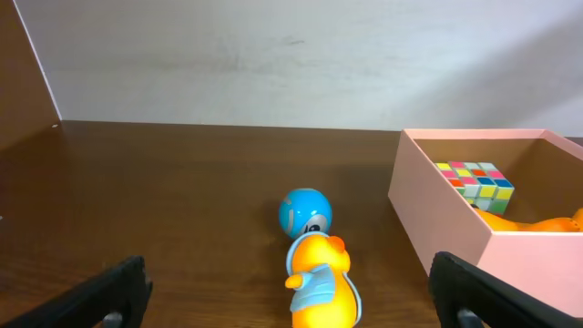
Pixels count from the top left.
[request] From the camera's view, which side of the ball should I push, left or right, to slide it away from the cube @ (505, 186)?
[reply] Right
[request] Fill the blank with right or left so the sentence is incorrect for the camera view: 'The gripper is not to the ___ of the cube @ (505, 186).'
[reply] Left
